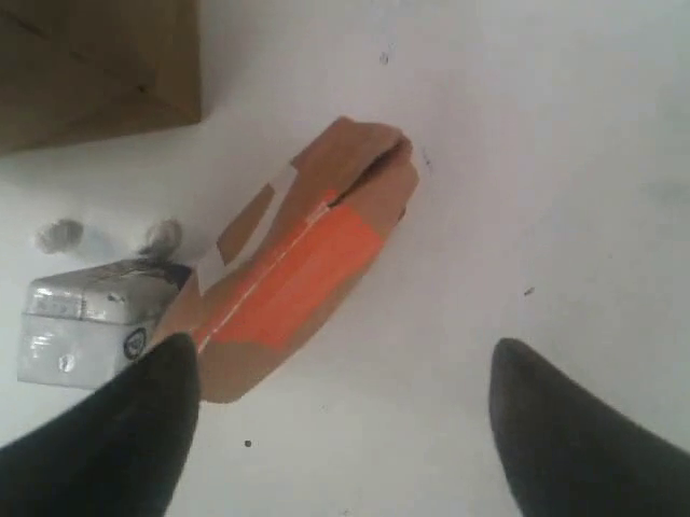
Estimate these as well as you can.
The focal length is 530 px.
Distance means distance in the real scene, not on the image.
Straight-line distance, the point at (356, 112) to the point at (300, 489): 23 centimetres.
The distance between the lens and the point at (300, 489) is 33 centimetres.
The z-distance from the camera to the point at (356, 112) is 32 centimetres.
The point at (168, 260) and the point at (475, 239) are 19 centimetres apart.
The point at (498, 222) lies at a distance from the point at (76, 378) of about 24 centimetres.
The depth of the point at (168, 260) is 32 centimetres.
